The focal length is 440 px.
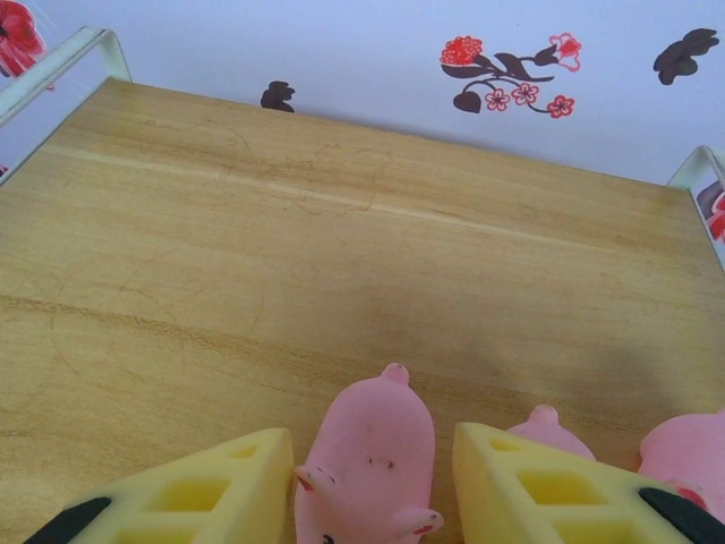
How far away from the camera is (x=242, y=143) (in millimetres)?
197

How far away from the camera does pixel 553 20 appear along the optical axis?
0.32m

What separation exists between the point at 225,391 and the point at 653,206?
200 mm

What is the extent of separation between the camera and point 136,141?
0.19 m

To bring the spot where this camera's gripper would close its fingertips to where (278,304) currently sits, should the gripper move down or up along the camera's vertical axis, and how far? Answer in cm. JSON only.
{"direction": "up", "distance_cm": 2.6}

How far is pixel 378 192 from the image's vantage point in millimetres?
188

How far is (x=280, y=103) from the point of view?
419mm

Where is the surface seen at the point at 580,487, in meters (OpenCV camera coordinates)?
(0.034, 0.034, 0.068)

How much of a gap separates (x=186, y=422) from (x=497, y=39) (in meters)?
0.35

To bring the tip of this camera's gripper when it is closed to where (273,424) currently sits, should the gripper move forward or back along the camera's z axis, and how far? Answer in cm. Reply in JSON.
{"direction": "forward", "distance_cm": 3.3}

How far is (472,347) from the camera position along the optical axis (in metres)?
0.15

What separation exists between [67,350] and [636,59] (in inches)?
15.95

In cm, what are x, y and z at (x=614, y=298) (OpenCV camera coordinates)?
(9.5, 1.0, 16.7)

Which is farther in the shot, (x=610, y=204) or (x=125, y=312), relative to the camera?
(x=610, y=204)

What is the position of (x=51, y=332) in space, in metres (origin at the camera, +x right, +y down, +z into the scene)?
(-0.097, 0.018, 0.134)

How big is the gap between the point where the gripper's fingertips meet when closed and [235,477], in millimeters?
33

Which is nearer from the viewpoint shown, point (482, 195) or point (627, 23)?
point (482, 195)

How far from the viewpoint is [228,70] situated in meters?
0.40

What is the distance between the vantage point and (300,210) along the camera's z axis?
0.18m

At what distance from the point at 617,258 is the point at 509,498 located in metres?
0.15

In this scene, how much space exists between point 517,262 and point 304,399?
97 mm

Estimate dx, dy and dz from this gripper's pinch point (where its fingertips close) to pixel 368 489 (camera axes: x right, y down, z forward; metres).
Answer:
(-0.001, 0.006, -0.007)

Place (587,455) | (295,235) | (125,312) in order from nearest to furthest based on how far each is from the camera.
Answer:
(587,455) < (125,312) < (295,235)

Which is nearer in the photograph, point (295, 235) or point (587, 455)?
point (587, 455)

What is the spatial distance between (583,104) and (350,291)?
322 mm

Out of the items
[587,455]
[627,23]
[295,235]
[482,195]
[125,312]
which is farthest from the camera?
[627,23]

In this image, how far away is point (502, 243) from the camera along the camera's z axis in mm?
178
